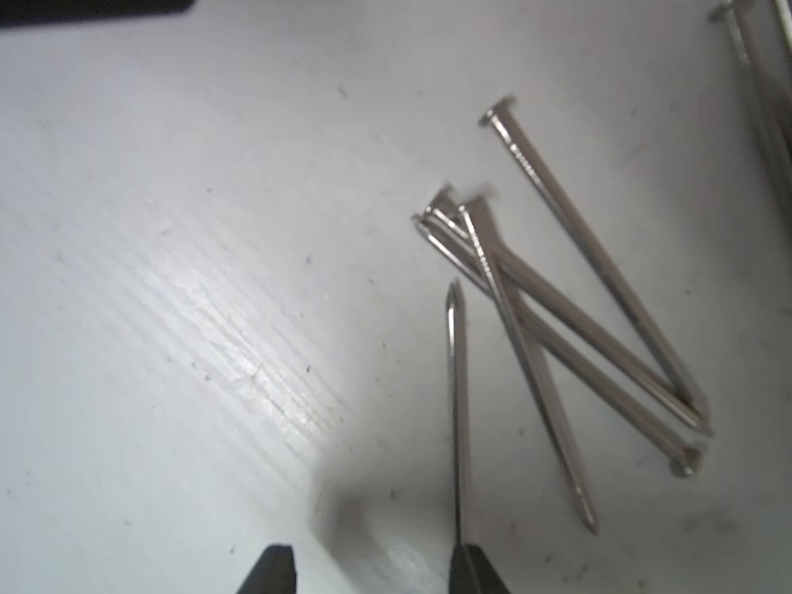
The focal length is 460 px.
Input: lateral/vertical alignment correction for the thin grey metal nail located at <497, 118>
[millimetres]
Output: 25 millimeters right / 79 millimeters up
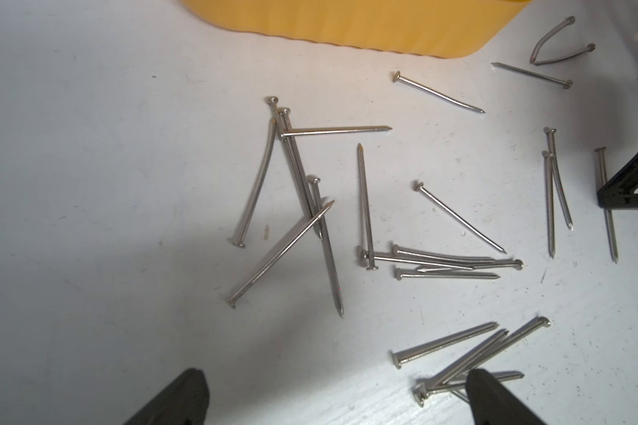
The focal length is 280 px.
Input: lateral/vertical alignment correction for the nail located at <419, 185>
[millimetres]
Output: 51 millimeters right / 27 millimeters up
